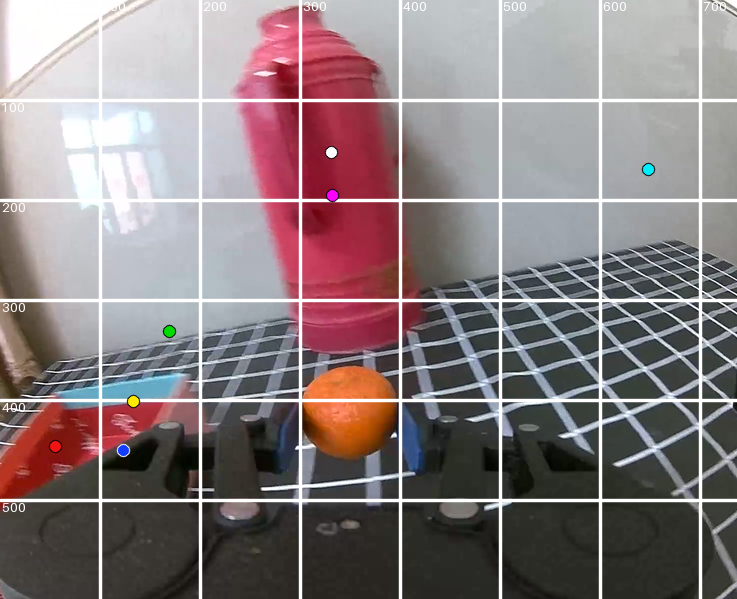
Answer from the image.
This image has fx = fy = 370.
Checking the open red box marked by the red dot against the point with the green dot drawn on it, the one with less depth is the open red box marked by the red dot.
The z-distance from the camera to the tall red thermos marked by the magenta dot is 326 millimeters.
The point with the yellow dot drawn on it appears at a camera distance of 279 millimeters.
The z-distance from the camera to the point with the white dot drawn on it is 313 millimeters.
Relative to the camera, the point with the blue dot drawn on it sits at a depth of 72 millimeters.
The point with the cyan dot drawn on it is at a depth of 465 millimeters.
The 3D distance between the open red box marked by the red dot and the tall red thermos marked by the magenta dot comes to 364 millimeters.
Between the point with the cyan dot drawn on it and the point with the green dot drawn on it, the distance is 833 millimeters.
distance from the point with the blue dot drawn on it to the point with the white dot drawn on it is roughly 295 millimeters
